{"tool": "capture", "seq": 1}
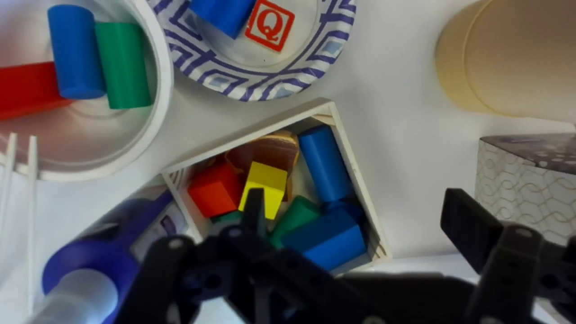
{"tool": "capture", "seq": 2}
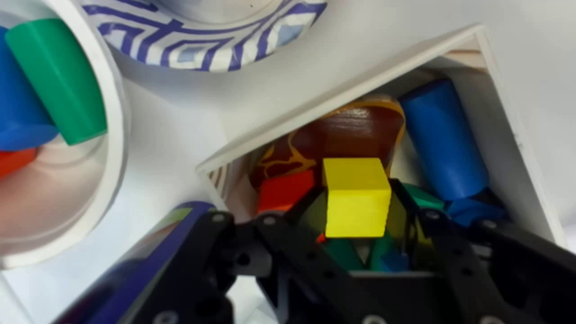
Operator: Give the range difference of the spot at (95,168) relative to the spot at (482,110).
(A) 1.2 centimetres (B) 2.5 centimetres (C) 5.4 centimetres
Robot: C
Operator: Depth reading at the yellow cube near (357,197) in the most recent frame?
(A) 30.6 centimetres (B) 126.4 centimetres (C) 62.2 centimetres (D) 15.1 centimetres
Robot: D
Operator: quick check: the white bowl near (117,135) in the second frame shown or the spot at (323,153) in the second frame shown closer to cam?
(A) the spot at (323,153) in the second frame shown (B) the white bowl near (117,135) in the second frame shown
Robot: B
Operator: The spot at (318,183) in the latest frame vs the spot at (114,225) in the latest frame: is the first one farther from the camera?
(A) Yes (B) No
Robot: B
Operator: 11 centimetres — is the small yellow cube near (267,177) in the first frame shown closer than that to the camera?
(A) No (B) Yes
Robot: A
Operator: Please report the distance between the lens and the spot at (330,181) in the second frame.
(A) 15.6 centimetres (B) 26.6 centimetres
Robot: A
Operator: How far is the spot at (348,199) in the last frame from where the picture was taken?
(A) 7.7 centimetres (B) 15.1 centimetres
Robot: B
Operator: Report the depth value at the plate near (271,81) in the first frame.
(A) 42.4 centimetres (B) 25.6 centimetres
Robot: B
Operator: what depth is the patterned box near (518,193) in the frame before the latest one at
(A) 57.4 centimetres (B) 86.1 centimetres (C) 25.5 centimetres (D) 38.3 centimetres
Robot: C
